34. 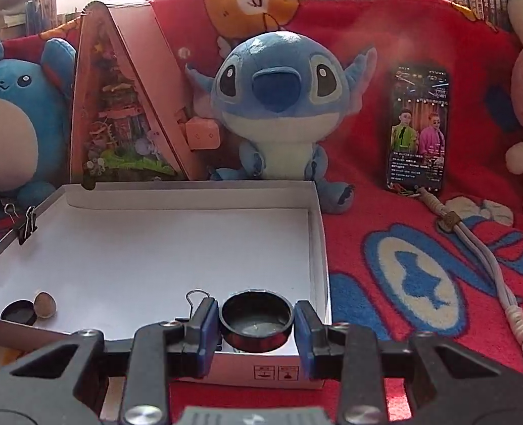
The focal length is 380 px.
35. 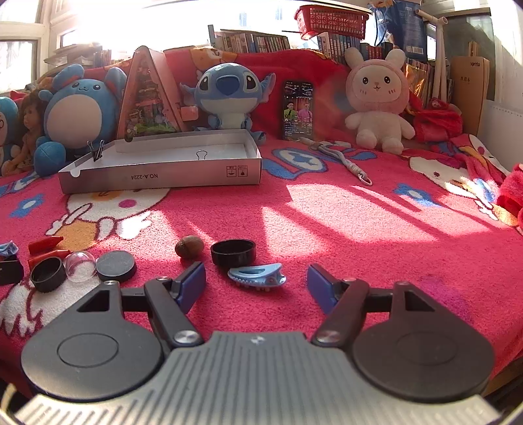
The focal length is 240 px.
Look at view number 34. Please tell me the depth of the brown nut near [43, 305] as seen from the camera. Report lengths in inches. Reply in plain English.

About 10.2 inches from the camera.

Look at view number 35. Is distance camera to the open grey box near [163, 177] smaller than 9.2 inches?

No

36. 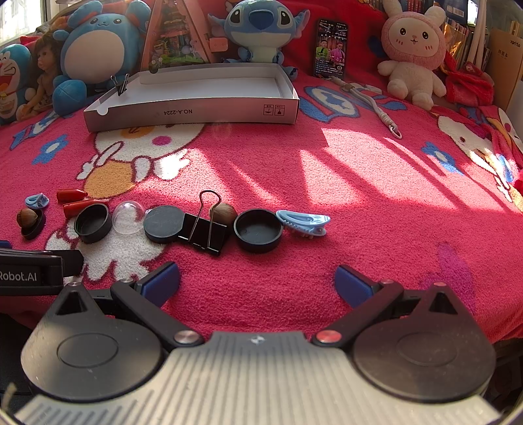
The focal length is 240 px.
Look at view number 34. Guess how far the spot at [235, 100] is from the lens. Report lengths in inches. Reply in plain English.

I'd say 14.7 inches.

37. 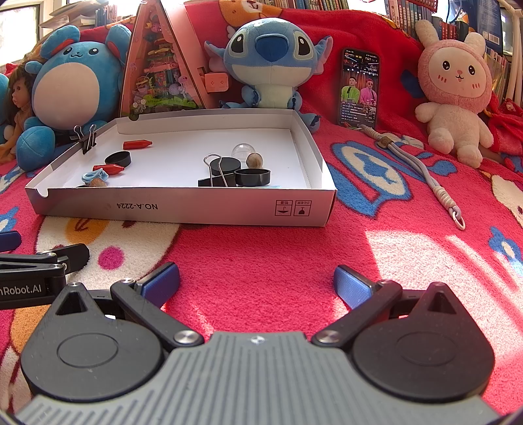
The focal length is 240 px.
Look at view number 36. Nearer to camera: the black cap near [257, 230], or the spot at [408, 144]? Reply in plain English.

The black cap near [257, 230] is in front.

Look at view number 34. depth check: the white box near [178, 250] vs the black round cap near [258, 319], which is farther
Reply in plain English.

The white box, I'd say.

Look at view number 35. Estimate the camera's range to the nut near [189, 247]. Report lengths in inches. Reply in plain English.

Depth: 7.2 inches.

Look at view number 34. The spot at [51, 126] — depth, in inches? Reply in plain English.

Approximately 16.3 inches.

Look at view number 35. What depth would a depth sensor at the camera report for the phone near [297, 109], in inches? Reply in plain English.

Approximately 22.7 inches.

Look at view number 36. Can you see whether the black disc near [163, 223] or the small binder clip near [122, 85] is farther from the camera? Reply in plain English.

It would be the small binder clip.

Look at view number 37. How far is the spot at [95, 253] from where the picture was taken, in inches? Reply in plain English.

Approximately 6.1 inches.

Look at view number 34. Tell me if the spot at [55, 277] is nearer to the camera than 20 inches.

Yes

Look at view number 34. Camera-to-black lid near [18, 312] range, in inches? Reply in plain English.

The camera is 10.3 inches from the black lid near [18, 312].

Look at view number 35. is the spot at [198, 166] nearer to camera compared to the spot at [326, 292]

No

